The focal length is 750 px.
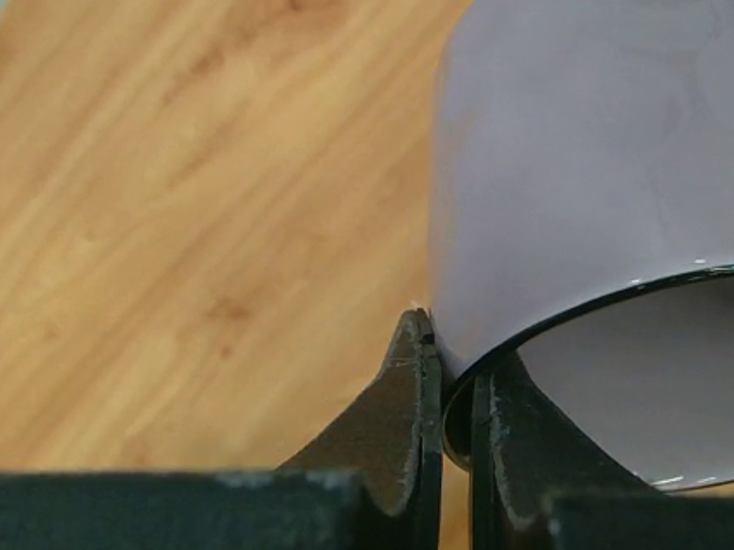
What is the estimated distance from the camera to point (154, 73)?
1.355 feet

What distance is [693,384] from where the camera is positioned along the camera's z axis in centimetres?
15.6

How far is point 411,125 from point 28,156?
0.23 meters

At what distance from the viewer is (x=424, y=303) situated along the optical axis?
0.34 meters

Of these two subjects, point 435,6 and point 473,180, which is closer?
point 473,180

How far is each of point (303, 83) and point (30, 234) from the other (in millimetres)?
183

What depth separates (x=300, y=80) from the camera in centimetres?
37.8

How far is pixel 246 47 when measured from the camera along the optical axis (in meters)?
0.39

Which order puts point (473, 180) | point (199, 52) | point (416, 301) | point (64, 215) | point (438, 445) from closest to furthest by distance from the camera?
point (438, 445)
point (473, 180)
point (416, 301)
point (199, 52)
point (64, 215)

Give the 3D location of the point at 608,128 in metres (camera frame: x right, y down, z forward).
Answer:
(0.036, -0.022, 0.107)

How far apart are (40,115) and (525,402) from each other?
0.41 meters

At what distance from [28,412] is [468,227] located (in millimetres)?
382

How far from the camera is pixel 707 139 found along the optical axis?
10.1cm

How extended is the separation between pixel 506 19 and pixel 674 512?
0.11 m

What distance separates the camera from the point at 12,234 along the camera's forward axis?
446mm

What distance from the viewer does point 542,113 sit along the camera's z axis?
0.12 metres

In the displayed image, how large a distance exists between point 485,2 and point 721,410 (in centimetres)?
9.8

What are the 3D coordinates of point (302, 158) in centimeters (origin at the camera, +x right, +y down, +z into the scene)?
(-3.1, -5.8, 37.5)

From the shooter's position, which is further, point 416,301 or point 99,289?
point 99,289

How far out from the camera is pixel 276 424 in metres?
0.37

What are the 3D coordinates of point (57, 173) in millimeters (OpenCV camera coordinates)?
(-168, -57, 436)

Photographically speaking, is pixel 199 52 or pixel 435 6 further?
pixel 199 52

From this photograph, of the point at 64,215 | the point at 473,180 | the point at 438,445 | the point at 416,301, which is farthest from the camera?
the point at 64,215
